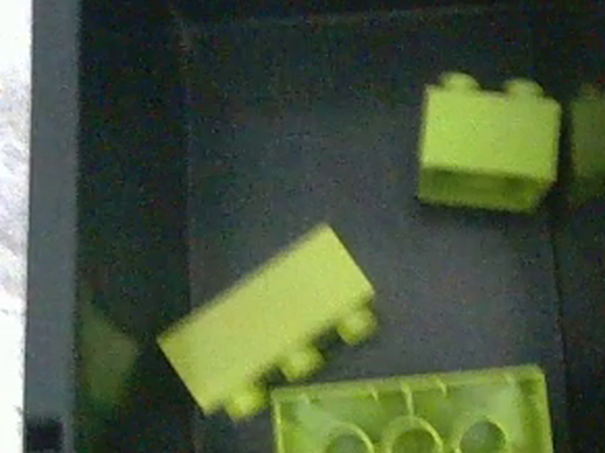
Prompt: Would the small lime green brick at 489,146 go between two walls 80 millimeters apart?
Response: yes

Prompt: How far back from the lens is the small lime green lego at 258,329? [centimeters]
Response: 18.6 centimeters

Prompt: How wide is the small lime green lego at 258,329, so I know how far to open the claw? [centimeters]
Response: 2.7 centimeters

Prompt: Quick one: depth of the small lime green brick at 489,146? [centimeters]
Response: 19.2 centimeters

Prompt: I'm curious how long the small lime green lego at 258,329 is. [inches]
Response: 1.9 inches

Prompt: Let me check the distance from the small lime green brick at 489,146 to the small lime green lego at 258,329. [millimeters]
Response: 68 millimeters

